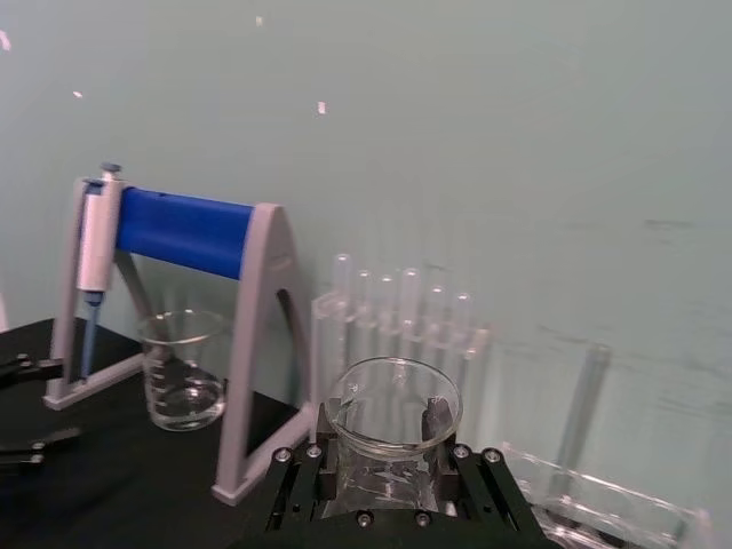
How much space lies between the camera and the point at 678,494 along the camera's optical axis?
1.210 feet

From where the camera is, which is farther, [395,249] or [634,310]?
[395,249]

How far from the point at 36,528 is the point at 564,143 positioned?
1.783 feet

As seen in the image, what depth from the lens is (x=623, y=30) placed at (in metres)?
0.310

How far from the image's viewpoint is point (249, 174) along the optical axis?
20.36 inches

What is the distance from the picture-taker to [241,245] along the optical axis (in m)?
0.413

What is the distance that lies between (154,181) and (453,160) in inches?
16.50

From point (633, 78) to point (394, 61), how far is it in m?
0.190

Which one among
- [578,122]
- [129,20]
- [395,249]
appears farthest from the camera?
[129,20]

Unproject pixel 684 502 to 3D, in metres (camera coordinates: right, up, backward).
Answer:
(0.265, -0.188, -0.368)

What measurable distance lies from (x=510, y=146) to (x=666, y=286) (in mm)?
159

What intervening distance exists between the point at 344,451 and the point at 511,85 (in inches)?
12.64

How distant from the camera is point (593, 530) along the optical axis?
394 mm

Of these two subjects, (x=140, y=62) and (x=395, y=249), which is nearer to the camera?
(x=395, y=249)

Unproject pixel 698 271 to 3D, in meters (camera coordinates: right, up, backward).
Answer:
(0.242, 0.002, -0.323)

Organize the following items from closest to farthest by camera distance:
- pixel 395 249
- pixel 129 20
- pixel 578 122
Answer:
pixel 578 122
pixel 395 249
pixel 129 20

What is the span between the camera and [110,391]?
58.2 centimetres

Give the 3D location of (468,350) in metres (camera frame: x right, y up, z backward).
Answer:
(0.085, -0.061, -0.362)

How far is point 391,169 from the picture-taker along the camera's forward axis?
425 millimetres

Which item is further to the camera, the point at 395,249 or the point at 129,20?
the point at 129,20

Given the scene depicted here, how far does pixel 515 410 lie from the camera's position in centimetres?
42.4

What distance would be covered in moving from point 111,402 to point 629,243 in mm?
595

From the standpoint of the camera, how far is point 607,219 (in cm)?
34.4
